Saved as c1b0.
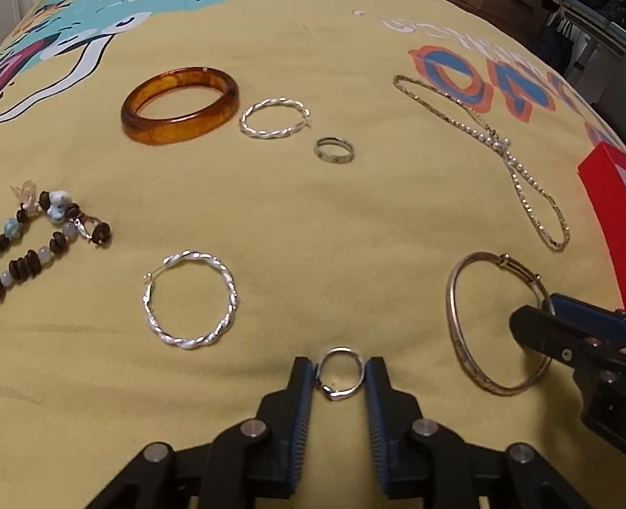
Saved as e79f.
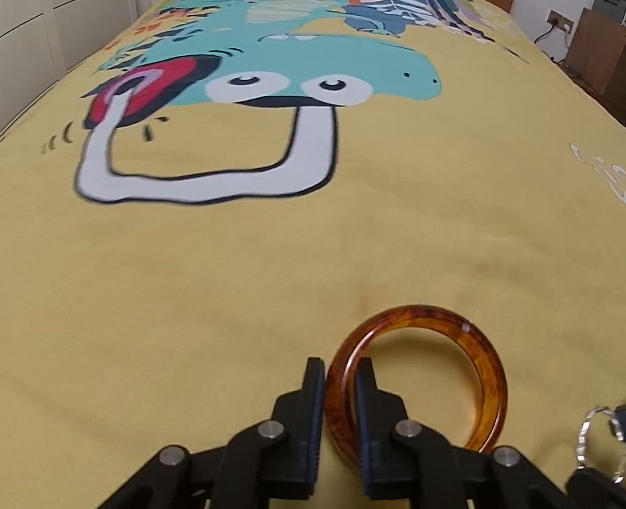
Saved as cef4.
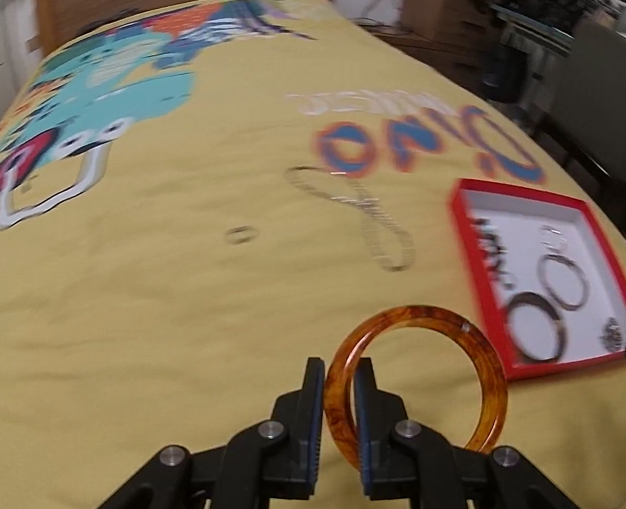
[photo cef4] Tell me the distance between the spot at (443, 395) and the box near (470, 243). 14.1 centimetres.
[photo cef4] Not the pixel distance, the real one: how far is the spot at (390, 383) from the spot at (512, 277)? 17.2 centimetres.
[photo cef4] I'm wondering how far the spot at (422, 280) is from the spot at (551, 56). 192.6 centimetres.
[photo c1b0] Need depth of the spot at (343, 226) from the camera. 13.8 centimetres.
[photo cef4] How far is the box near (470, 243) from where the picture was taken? 27.2 centimetres.
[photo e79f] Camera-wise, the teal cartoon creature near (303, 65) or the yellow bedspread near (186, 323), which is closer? The yellow bedspread.
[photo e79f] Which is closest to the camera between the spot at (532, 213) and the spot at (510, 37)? The spot at (532, 213).
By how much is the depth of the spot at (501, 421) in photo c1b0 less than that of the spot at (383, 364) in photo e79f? 3.5 centimetres.
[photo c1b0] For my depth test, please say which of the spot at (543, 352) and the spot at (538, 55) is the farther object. The spot at (538, 55).
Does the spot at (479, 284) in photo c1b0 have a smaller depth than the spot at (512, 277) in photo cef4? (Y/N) Y.
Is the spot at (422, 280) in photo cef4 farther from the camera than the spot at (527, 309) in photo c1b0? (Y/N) Y.
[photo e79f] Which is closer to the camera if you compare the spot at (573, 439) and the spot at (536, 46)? The spot at (573, 439).
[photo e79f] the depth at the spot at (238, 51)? 38.1 centimetres.
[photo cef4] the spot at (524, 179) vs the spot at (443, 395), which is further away The spot at (524, 179).
